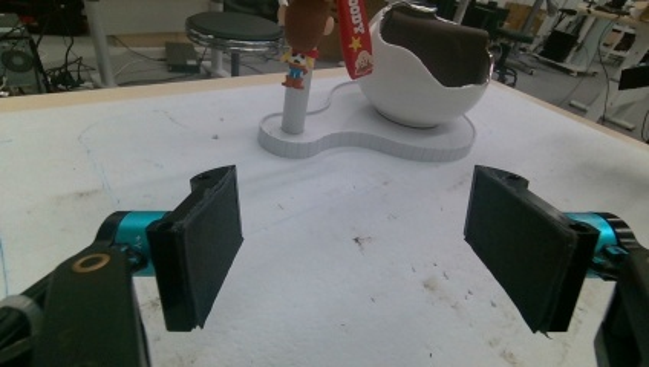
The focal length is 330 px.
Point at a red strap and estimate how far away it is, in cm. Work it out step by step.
Pixel: (352, 37)
Edges: (340, 40), (369, 36)
Span in the image = √((369 − 340)² + (40 − 36)²) = 29 px
Physical span ≈ 2.1 cm
Depth = focal length × physical span / span in the image = 330 × 2.1 / 29 = 23.9 cm
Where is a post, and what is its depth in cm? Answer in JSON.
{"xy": [296, 107], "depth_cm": 28.1}
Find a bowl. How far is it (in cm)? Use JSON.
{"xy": [424, 84], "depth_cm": 29.1}
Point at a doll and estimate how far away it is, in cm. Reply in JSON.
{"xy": [297, 34], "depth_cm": 21.5}
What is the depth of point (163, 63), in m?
2.047
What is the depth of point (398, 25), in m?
0.308
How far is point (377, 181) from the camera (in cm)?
28.0
